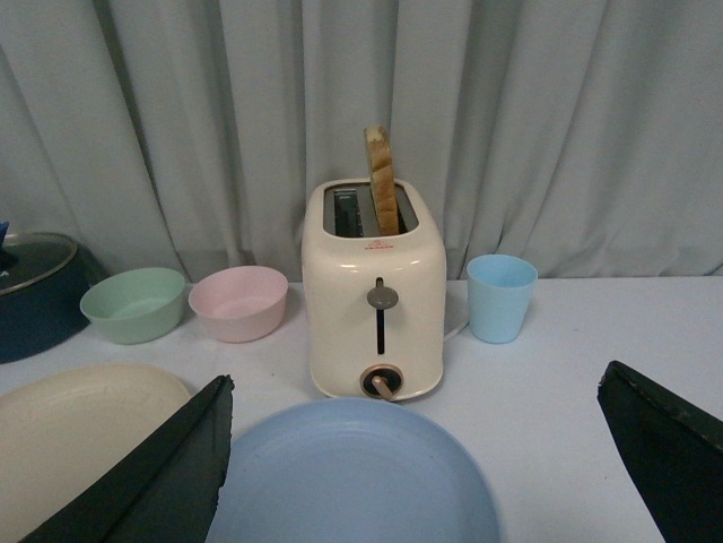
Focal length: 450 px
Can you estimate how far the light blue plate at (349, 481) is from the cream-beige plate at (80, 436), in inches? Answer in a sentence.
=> The cream-beige plate at (80, 436) and the light blue plate at (349, 481) sit about 10.2 inches from each other.
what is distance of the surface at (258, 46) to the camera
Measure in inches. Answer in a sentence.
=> The estimated depth of the surface at (258, 46) from the camera is 17.9 inches.
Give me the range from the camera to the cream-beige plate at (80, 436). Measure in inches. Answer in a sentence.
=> The range from the camera to the cream-beige plate at (80, 436) is 16.4 inches.
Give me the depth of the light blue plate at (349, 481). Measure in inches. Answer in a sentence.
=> The scene depth at the light blue plate at (349, 481) is 14.5 inches.
